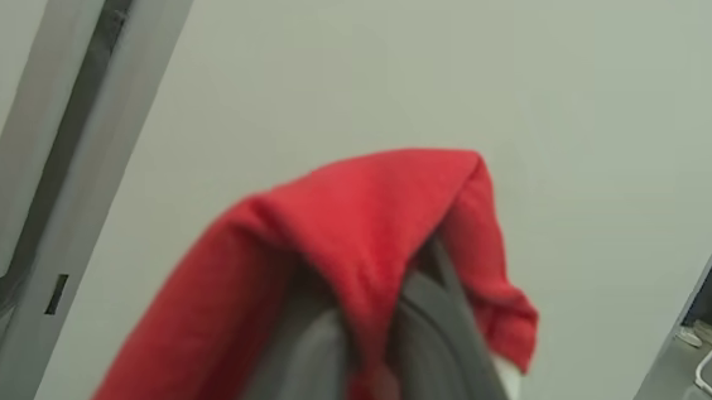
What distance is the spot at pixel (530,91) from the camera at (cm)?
65.9 centimetres
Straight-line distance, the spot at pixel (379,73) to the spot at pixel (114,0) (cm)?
23.3 centimetres
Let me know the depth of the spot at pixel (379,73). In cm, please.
55.1 centimetres
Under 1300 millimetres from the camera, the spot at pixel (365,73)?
Yes
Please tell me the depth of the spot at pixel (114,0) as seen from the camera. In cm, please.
41.8 centimetres
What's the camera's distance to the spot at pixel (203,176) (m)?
0.507 metres
